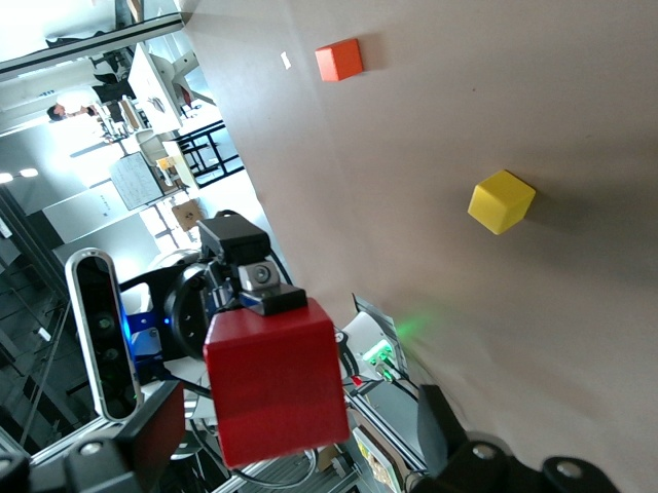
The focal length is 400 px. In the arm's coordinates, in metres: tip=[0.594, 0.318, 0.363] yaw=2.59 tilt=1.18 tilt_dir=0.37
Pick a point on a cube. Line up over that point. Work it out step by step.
Cube: pixel (273, 380)
Spot straight below the gripper: right of the picture
Offset right in the picture ≈ -0.002 m
Offset up in the picture ≈ 0.028 m
Picture right, in the arm's axes = (cos(yaw), sin(yaw)) = (cos(2.59), sin(2.59)) = (-0.852, 0.524)
Picture up, in the arm's axes = (-sin(yaw), cos(yaw)) = (-0.524, -0.852)
Move = offset right × picture right + offset up × picture up = -0.002 × (-0.852, 0.524) + 0.028 × (-0.524, -0.852) = (-0.013, -0.025) m
New position = tip + move = (0.594, 0.318) + (-0.013, -0.025) = (0.581, 0.293) m
Length of the move = √((-0.013)² + (-0.025)²) = 0.028 m
Lined up before the move (within 0.02 m)? 0.028 ≥ 0.02, so no
